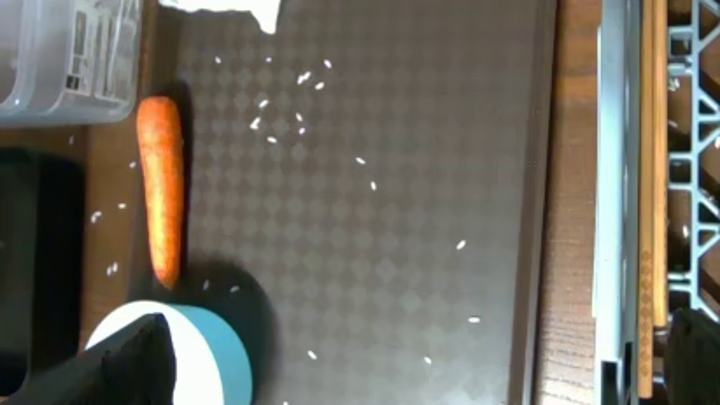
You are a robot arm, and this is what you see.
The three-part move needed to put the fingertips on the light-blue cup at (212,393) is 13 cm to the left, 20 cm down and 18 cm forward.
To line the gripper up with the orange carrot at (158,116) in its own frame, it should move 19 cm to the left and 7 cm down.
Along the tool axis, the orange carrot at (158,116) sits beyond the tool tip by 30 cm.
